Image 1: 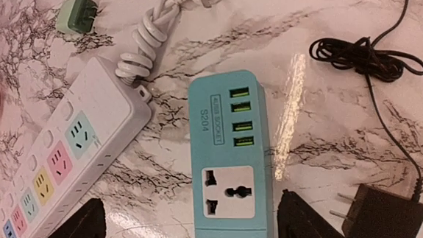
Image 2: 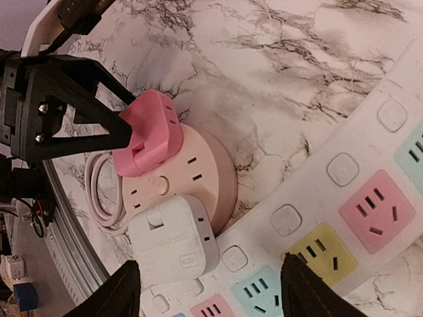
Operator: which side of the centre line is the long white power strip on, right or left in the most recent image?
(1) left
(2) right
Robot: (2) right
